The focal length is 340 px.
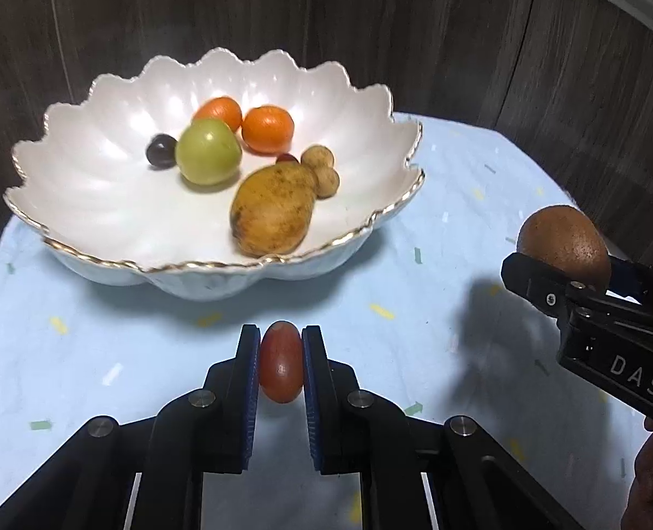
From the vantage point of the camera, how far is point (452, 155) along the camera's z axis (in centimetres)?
32.8

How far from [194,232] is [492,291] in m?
0.208

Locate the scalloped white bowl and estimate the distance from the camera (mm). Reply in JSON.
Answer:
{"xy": [88, 163], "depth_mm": 208}

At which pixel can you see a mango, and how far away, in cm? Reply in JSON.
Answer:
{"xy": [276, 212], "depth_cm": 17.5}

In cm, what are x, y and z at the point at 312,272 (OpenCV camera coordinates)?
(-0.6, 0.3, 15.7)

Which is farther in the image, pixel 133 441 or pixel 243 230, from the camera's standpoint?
pixel 243 230

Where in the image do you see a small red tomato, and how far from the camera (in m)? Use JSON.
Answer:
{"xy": [280, 365], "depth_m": 0.108}

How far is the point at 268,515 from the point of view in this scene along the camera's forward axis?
0.116 m

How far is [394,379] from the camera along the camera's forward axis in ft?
0.556

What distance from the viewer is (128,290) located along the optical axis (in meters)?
0.171

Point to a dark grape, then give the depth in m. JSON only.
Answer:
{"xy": [160, 151], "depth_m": 0.224}

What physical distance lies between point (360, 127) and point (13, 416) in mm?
313

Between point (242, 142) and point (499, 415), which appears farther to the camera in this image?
point (242, 142)

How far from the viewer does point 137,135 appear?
0.247 meters

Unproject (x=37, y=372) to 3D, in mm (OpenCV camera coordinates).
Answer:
(-153, 62, 125)

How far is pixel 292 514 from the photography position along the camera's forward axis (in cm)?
11.8

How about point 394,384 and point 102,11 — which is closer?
point 394,384

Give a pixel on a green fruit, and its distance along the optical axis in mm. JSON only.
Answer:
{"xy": [208, 151], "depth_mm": 203}

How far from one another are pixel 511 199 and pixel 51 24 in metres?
0.541

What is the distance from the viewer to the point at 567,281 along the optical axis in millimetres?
115

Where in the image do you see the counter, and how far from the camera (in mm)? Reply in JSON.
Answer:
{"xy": [448, 228], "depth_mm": 251}

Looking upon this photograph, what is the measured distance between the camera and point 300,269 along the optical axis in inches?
5.73

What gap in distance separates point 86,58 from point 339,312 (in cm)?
41.6
